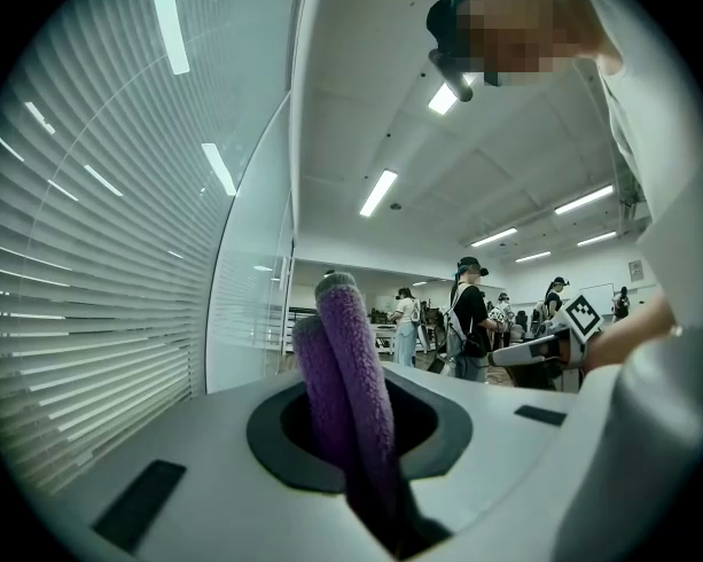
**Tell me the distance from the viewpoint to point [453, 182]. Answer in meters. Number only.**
3.040

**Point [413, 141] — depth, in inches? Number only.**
90.1

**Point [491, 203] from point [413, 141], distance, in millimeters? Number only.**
2639

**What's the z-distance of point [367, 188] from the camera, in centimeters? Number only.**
349.1

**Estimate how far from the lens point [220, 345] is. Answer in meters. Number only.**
0.608

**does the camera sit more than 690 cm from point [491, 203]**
no

